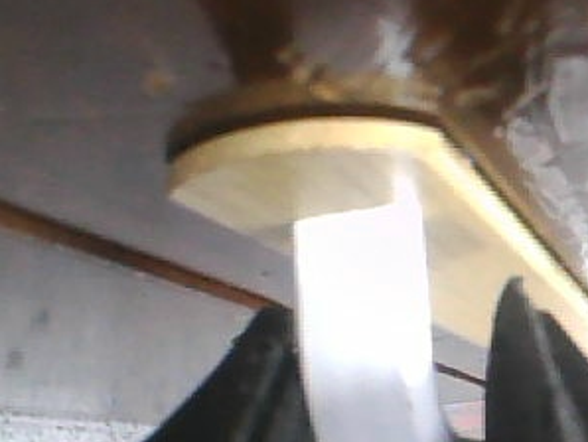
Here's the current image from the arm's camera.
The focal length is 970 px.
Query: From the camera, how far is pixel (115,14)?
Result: ~7.2cm
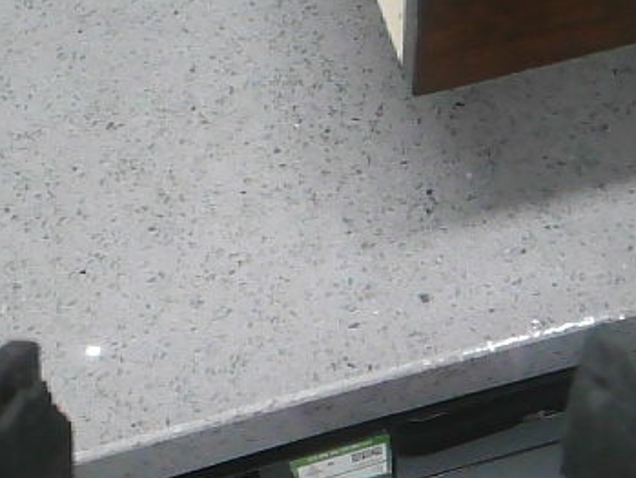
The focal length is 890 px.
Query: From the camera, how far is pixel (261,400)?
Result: ~29.2cm
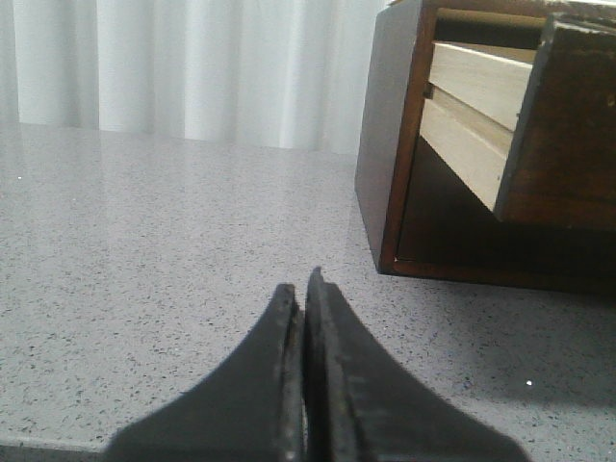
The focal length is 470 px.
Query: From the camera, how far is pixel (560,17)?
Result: ~17.0cm
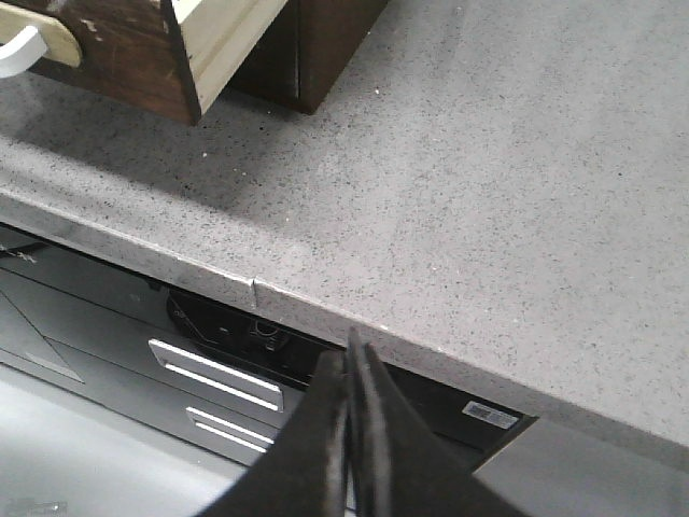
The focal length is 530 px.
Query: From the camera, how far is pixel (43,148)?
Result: ~42.4cm
